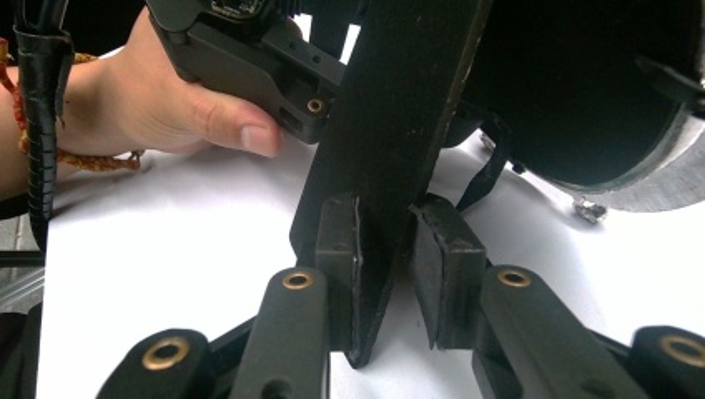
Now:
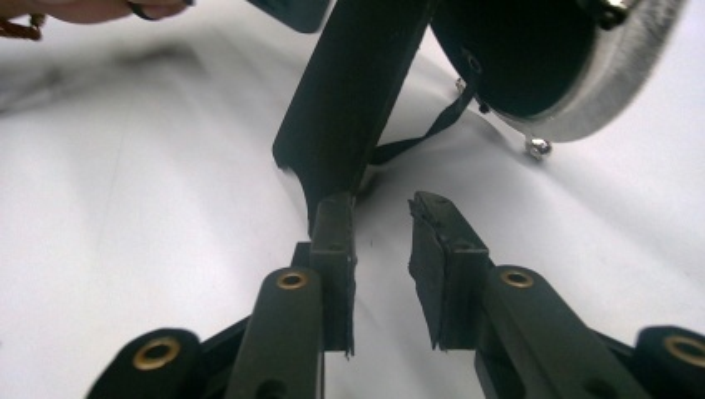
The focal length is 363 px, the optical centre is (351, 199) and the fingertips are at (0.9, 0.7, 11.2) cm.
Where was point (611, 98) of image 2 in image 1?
[698, 178]
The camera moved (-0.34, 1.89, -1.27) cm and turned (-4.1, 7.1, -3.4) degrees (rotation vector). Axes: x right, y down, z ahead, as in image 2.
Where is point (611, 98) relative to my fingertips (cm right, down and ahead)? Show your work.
Same point in image 1: (698, 178)
Lens distortion: small
Without the rotation = (698, 178) rotated by (4.1, -7.1, 3.4) degrees = (623, 173)
Parallax in y = 173 - 98 = 75 px
Pixels from centre = 173 - 199 = -26 px
Depth = (focal length · move down - pixels from centre · move ahead) / parallax = (363 · 1.89 - (-26) · (-1.27)) / 75 = (686.07 - 33.02) / 75 = 653.05 / 75 = 8.7 cm
Right of the camera = (x - centre x) · depth / focal length = (611 - 351) · 8.7 / 363 = 6.2 cm
Down from the camera = (y - centre y) · depth / focal length = (98 - 199) · 8.7 / 363 = -2.4 cm
Offset = (right, down, depth) - fingertips = (6.2, -2.4, 8.7) - (0.9, 0.7, 11.2) = (5.3, -3.1, -2.5) cm
Between the fingers? no
